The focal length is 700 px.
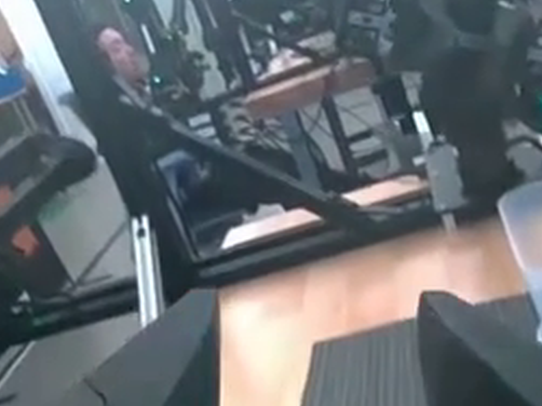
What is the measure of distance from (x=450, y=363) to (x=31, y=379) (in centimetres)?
303.6

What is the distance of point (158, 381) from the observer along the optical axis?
0.247 ft

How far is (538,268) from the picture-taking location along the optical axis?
0.563 metres

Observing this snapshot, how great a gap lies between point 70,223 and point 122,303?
9.695 feet

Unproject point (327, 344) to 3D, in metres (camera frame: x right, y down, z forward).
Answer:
(0.047, 0.119, 0.594)

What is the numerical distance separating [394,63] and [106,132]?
1.040ft

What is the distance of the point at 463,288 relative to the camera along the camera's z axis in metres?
0.596

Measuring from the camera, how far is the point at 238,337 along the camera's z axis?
2.191 ft

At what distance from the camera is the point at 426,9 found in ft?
1.836

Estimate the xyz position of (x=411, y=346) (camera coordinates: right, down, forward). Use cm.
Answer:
(10.8, 11.1, 54.4)

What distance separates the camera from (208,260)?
846 millimetres

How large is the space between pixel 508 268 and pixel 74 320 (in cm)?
51.3

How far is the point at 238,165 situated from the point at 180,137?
2.71 inches

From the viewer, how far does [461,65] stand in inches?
23.01

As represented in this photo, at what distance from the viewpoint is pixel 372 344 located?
56.8cm

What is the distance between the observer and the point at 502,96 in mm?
682

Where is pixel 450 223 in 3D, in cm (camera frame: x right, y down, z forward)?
(18.3, 2.1, 72.1)
